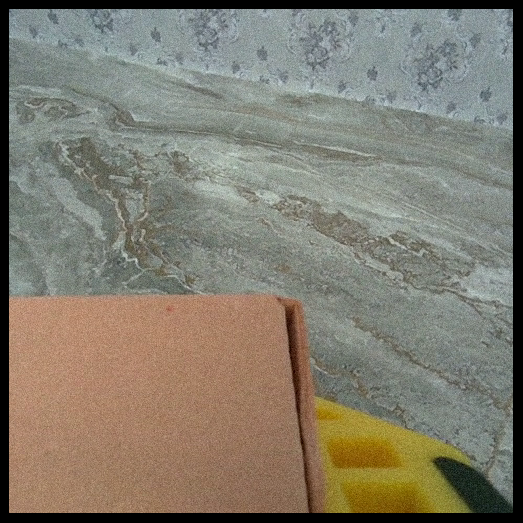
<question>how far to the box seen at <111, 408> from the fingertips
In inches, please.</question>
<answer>approximately 2.0 inches</answer>
